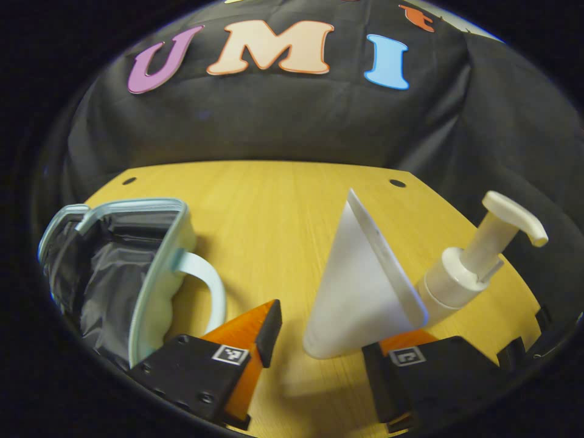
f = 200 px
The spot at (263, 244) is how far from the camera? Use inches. Depth: 11.0 in.
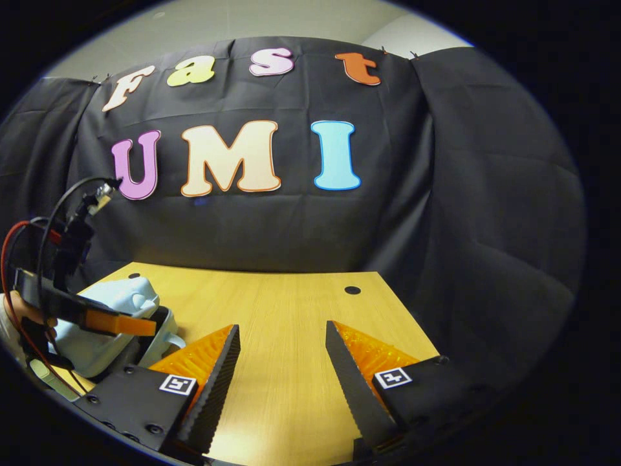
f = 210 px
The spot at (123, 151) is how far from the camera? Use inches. Depth: 21.5 in.
